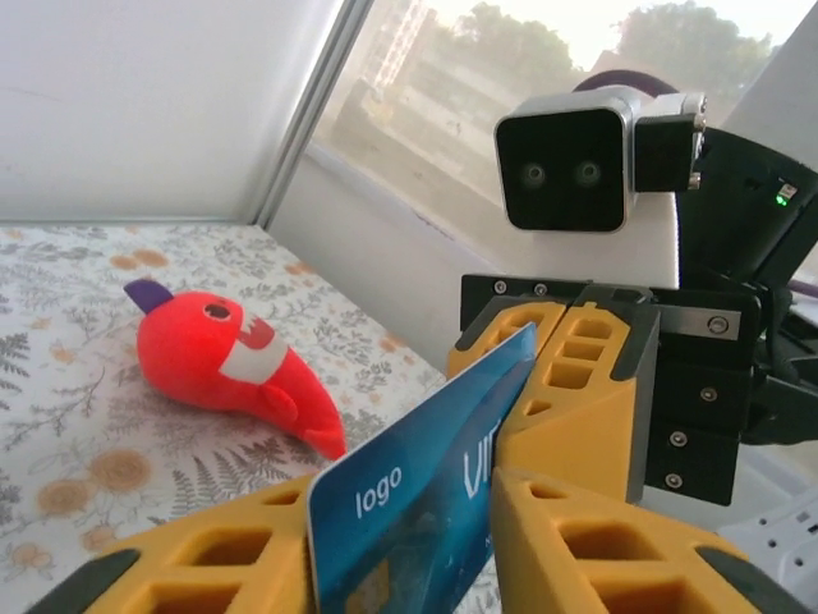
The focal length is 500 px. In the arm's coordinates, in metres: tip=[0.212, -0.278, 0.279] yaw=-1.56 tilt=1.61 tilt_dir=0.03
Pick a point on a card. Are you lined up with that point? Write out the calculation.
Card: at (409, 499)
Spot straight below the gripper: (413, 494)
Error right in the picture ~ -0.004 m
Error up in the picture ~ -0.008 m
Picture right, in the arm's axes = (cos(yaw), sin(yaw)) = (cos(-1.56), sin(-1.56)) = (0.011, -1.000)
Picture up, in the arm's axes = (-sin(yaw), cos(yaw)) = (1.000, 0.011)
Move = error right * picture right + error up * picture up = -0.004 * (0.011, -1.000) + (-0.008) * (1.000, 0.011) = (-0.008, 0.004) m
Target = tip + move = (0.212, -0.278) + (-0.008, 0.004) = (0.204, -0.274) m
Distance to move = sqrt((-0.008)**2 + 0.004**2) = 0.009 m
Lined up (within 0.02 m)? 0.009 < 0.02, so yes
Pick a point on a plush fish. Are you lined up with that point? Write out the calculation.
Plush fish: at (224, 365)
Spot straight below the gripper: (413, 494)
Error right in the picture ~ -0.073 m
Error up in the picture ~ 0.281 m
Picture right, in the arm's axes = (cos(yaw), sin(yaw)) = (cos(-1.56), sin(-1.56)) = (0.011, -1.000)
Picture up, in the arm's axes = (-sin(yaw), cos(yaw)) = (1.000, 0.011)
Move = error right * picture right + error up * picture up = -0.073 * (0.011, -1.000) + 0.281 * (1.000, 0.011) = (0.280, 0.076) m
Target = tip + move = (0.212, -0.278) + (0.280, 0.076) = (0.492, -0.202) m
Distance to move = sqrt(0.280**2 + 0.076**2) = 0.290 m
Lined up (within 0.02 m)? 0.290 >= 0.02, so no
